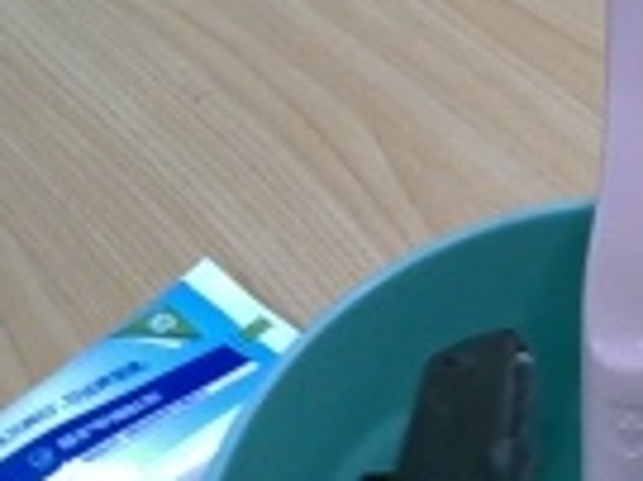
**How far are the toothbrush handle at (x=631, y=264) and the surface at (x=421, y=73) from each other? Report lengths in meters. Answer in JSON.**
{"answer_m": 0.227}

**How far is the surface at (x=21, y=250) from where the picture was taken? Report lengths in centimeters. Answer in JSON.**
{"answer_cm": 31.1}

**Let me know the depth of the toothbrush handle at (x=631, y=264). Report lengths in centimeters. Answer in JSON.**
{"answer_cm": 9.5}

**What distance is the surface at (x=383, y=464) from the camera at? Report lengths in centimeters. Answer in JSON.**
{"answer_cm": 12.1}

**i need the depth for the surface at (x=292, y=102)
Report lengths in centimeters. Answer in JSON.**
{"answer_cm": 32.4}

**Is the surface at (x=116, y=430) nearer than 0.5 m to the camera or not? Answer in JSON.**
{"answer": true}

